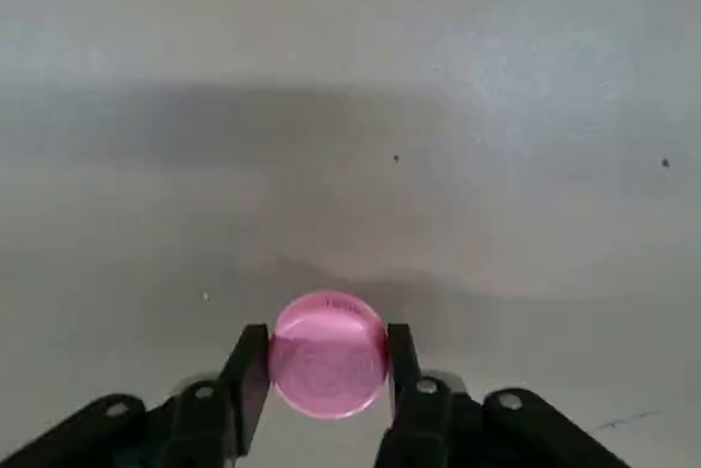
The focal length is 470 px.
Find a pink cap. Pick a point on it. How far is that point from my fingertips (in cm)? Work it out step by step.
Where the fingertips would meet: pixel (330, 343), depth ≈ 15.6 cm
Pink cap: pixel (328, 347), depth ≈ 14.8 cm
Ahead = object depth − fingertip depth = 14.8 − 15.6 = -0.8 cm
Right of the fingertips ≈ 0.0 cm
Down from the fingertips ≈ -0.1 cm
Total distance = √(ahead² + right² + down²) = √((-0.8)² + 0.0² + (-0.1)²) = 0.8 cm
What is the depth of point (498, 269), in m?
0.19
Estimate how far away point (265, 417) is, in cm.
20.4
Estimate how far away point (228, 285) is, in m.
0.20
